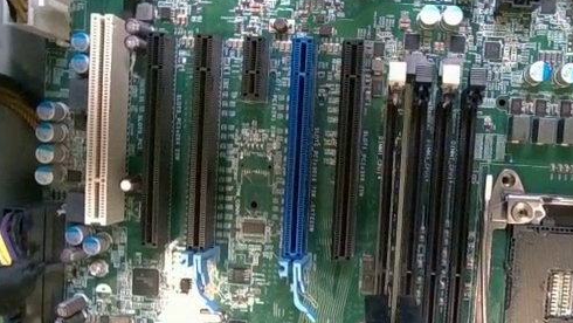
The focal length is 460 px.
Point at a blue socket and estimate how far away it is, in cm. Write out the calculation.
Location: (296, 145)
Edge pixels: (294, 261), (304, 38)
Size in pixels = sqrt((304 - 294)**2 + (261 - 38)**2) = 223 px
True size ~ 9.0 cm
Depth = focal length * true size / size in pixels = 460 * 9.0 / 223 = 18.6 cm
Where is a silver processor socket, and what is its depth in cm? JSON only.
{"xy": [572, 286], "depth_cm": 19.3}
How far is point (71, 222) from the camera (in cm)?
19.9
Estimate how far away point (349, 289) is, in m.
0.20
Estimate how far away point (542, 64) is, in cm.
18.2
